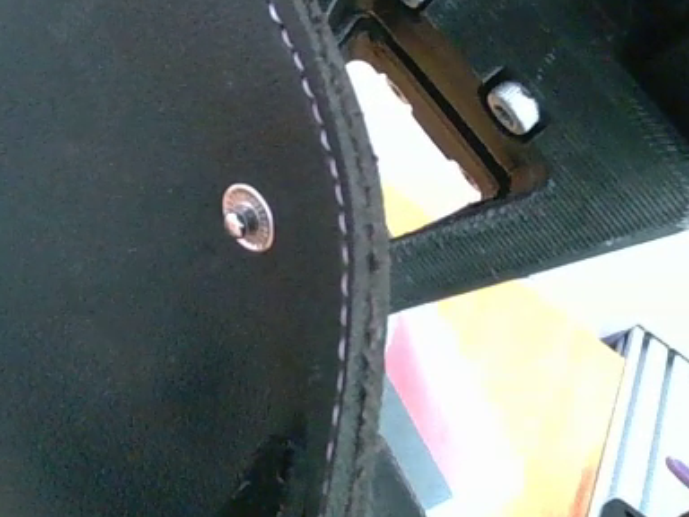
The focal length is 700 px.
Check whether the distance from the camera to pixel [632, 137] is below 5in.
yep
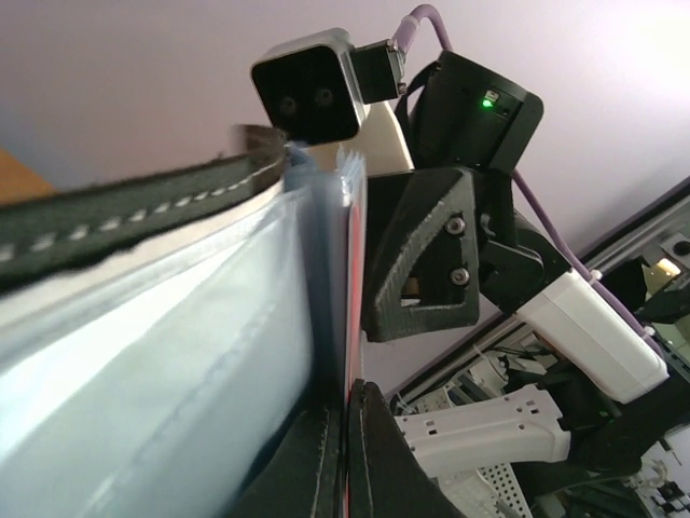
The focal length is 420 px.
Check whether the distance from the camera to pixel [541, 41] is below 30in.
yep
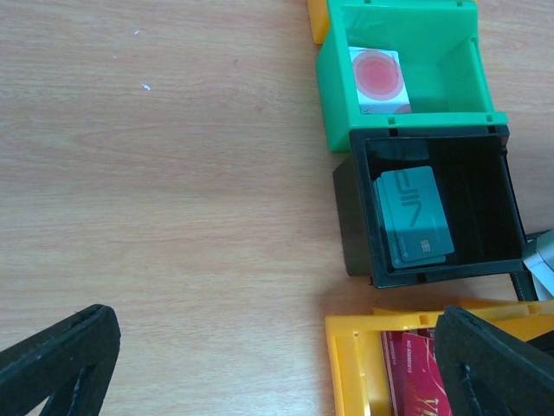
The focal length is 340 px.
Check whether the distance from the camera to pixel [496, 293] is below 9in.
nope
